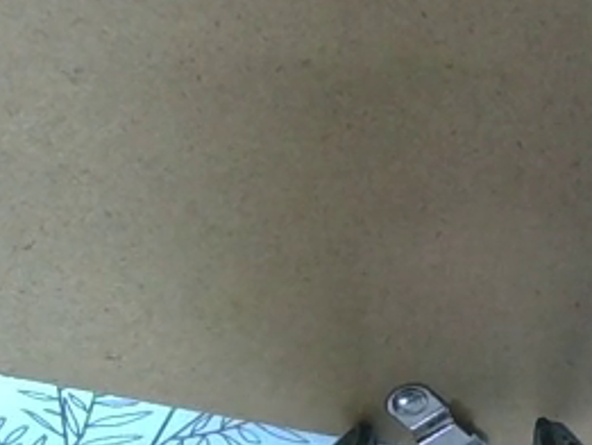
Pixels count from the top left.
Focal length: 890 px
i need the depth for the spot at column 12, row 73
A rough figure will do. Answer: roughly 11 cm
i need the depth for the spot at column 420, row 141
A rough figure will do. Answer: roughly 12 cm
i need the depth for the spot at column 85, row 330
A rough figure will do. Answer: roughly 13 cm
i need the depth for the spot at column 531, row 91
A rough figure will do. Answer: roughly 11 cm
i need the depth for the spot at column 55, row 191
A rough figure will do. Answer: roughly 12 cm
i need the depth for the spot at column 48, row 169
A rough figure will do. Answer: roughly 12 cm
